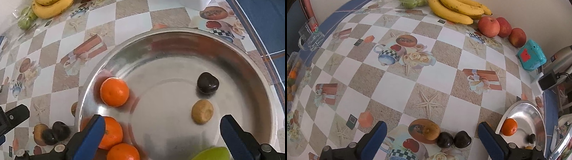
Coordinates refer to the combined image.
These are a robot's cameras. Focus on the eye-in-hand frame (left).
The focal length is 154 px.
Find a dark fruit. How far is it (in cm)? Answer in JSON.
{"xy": [207, 83], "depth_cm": 17.6}
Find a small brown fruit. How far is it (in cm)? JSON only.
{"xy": [202, 111], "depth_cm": 15.9}
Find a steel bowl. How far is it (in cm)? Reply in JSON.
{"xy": [169, 57], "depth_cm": 21.5}
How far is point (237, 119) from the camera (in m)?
0.167
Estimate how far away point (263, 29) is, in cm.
22.3
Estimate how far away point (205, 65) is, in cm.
20.3
